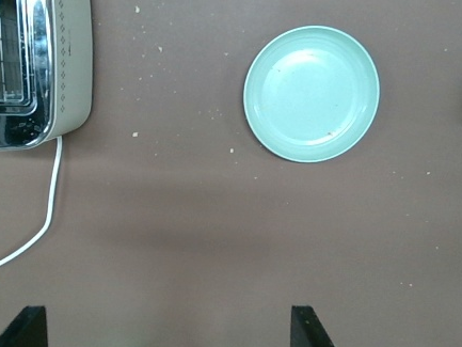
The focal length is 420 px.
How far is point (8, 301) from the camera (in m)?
0.701
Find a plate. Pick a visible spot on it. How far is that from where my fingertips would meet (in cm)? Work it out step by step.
Where the fingertips would meet: pixel (170, 314), depth ~ 16.4 cm
Plate: pixel (313, 89), depth ~ 61.5 cm
Forward = object depth - fingertip depth = 61.5 - 16.4 = 45.1 cm
Right of the fingertips ~ 18.4 cm
Down from the fingertips ~ -16.5 cm
Total distance = sqrt(forward**2 + right**2 + down**2) = sqrt(45.1**2 + 18.4**2 + (-16.5)**2) = 51.4 cm
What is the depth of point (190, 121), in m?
0.634
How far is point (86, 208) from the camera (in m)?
0.664
